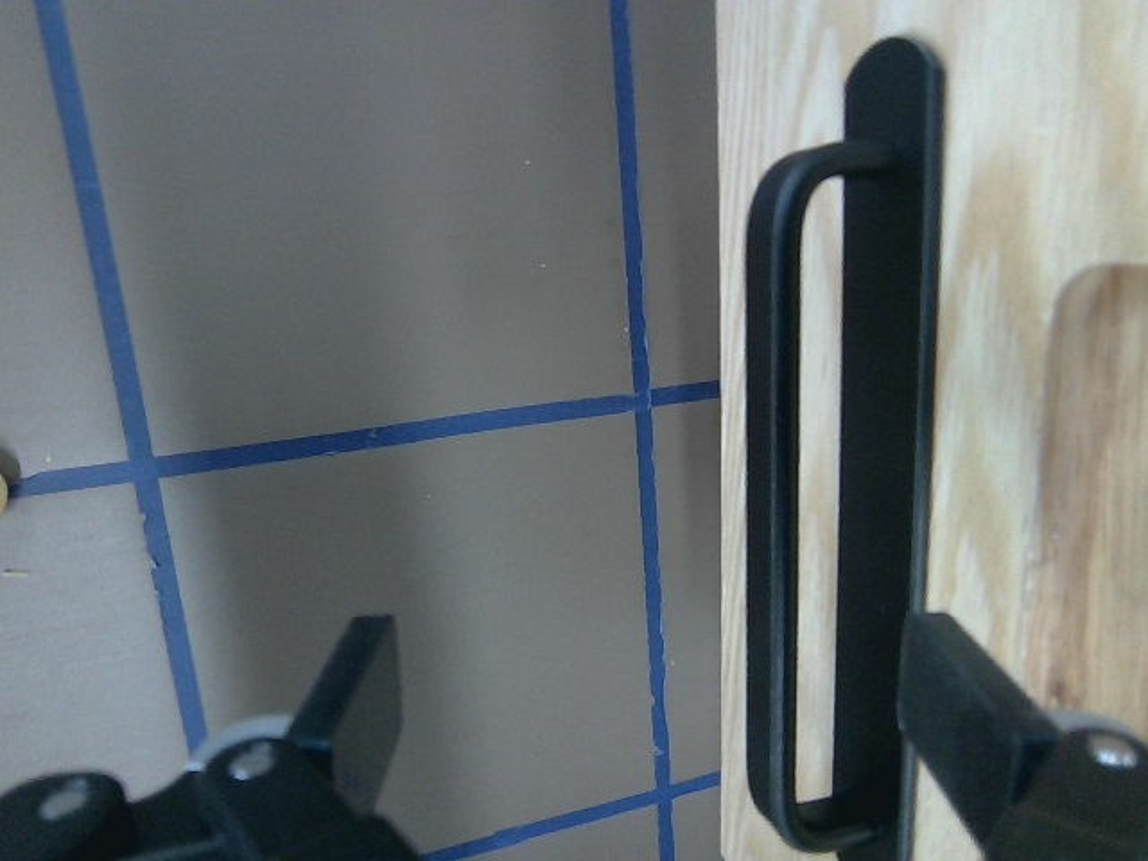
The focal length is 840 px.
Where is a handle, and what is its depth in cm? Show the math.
Pixel: (887, 156)
Endpoints: (747, 445), (930, 451)
Size in the image = √((930 - 747)² + (451 - 445)²) = 183 px
Physical size ≈ 4.4 cm
Distance from the camera = focal length × physical size / size in the image = 840 × 4.4 / 183 = 20.2 cm
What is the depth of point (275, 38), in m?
0.357
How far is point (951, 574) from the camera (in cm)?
20.3
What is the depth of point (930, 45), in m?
0.190
